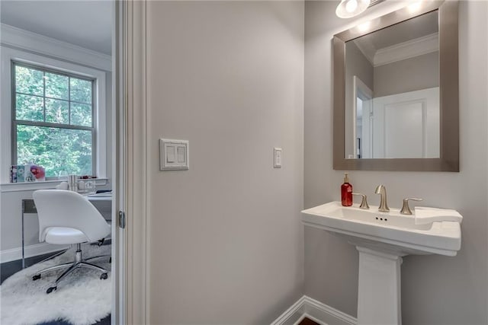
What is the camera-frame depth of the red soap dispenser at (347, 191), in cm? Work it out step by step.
Edge pixels: (346, 172), (346, 206)
Real size parallel to the image plane: about 21.2 cm
Size in pixels = 206 - 172 = 34 px
Focal length: about 230 px
Distance = focal length * real size / size in pixels = 230 * 21.2 / 34 = 143.4 cm
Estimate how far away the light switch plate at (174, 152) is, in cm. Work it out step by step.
Edge pixels: (174, 139), (174, 170)
Real size parallel to the image plane: about 12.5 cm
Size in pixels = 170 - 139 = 31 px
Distance = focal length * real size / size in pixels = 230 * 12.5 / 31 = 92.7 cm
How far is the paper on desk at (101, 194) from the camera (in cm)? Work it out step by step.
Edge pixels: (87, 195), (112, 194)
Real size parallel to the image plane: about 25.5 cm
Size in pixels = sqrt((112 - 87)^2 + (195 - 194)^2) = 25 px
Distance = focal length * real size / size in pixels = 230 * 25.5 / 25 = 234.6 cm
